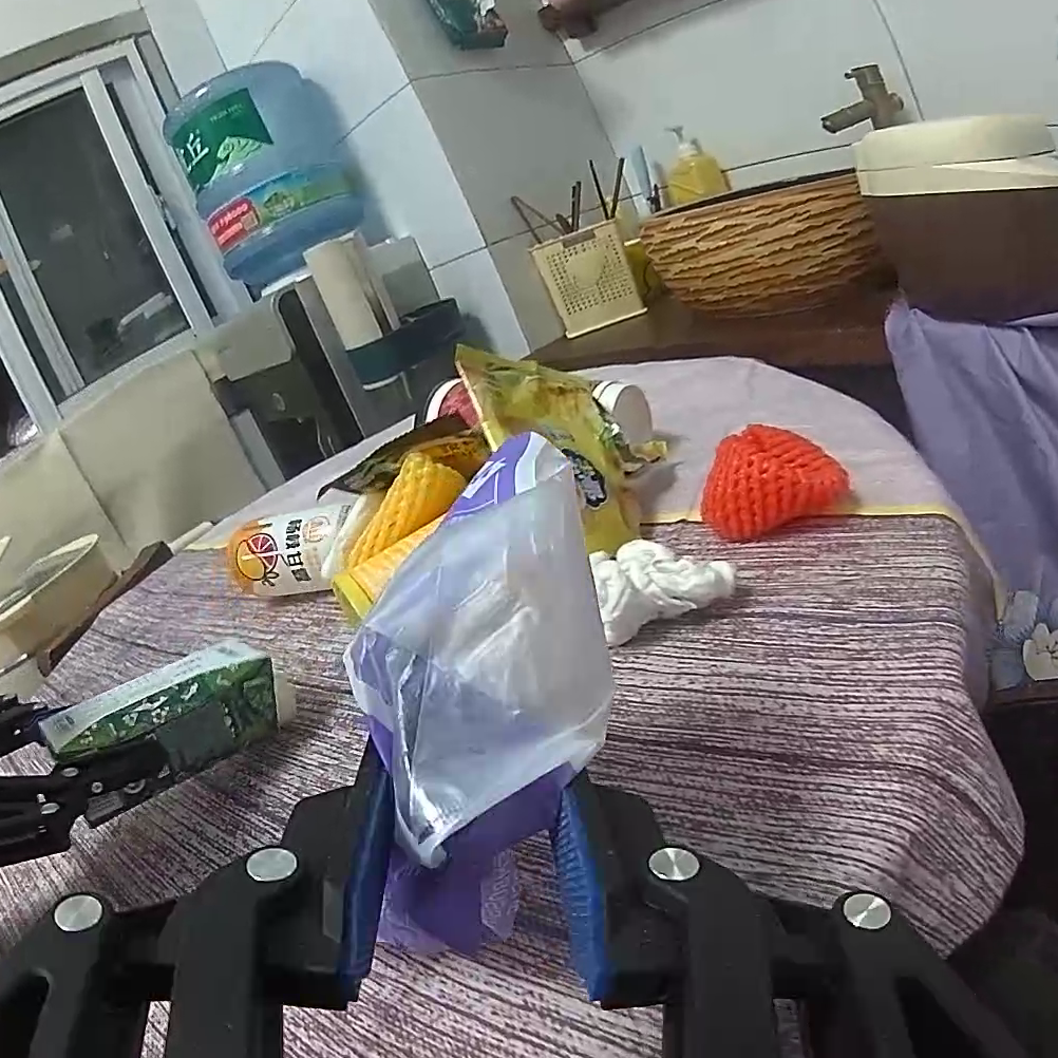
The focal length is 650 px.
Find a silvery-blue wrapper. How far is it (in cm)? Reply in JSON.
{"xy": [477, 664], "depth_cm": 10.4}
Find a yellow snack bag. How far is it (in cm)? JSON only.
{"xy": [518, 398], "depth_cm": 33.6}
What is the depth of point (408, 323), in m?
0.918
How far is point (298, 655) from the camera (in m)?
0.408
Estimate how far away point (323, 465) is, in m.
0.792
